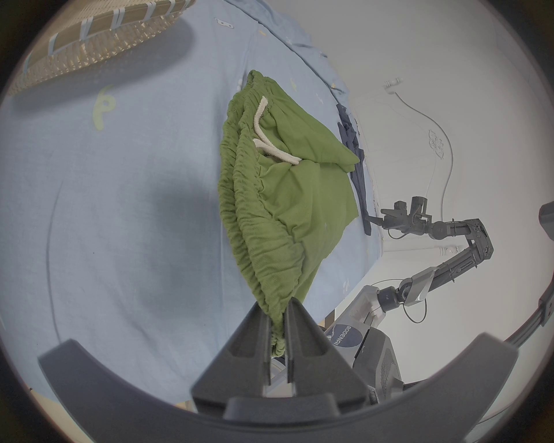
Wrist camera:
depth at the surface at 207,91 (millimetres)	136
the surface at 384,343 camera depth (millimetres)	198
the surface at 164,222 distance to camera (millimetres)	102
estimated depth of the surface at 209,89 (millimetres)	137
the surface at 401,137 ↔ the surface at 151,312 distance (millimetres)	1402
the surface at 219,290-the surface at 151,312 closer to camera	surface at 151,312
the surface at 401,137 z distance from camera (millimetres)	795
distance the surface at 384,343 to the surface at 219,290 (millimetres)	322
